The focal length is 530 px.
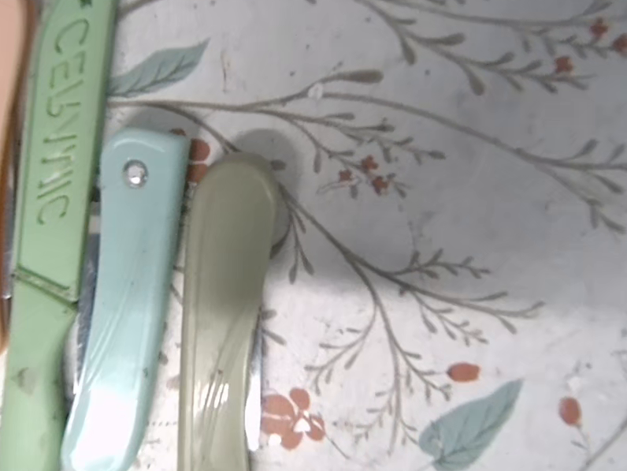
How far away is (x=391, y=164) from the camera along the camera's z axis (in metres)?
0.144

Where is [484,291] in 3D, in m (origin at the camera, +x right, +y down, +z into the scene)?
(0.044, 0.014, 0.152)

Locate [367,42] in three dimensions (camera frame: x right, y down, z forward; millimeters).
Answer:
(12, -44, 139)

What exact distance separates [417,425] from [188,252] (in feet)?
0.265

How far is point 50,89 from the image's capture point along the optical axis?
0.422ft

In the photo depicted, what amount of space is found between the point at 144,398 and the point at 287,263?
0.179 ft

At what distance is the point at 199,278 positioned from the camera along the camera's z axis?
140 millimetres

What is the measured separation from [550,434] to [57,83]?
0.532ft

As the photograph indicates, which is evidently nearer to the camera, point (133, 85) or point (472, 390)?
point (133, 85)

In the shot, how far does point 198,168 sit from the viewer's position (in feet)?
0.456

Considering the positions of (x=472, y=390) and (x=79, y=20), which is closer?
(x=79, y=20)

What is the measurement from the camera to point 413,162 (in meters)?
0.144

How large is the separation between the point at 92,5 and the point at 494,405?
0.146 m

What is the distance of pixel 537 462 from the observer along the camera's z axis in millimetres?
163

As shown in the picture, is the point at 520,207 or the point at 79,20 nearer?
the point at 79,20

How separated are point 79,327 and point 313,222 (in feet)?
0.232

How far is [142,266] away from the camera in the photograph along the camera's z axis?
5.40 inches

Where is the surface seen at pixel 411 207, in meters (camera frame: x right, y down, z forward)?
(0.024, -0.007, 0.147)

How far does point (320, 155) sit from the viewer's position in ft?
0.466

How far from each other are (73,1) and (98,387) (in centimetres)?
9.5

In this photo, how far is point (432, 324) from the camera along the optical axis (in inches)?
6.00
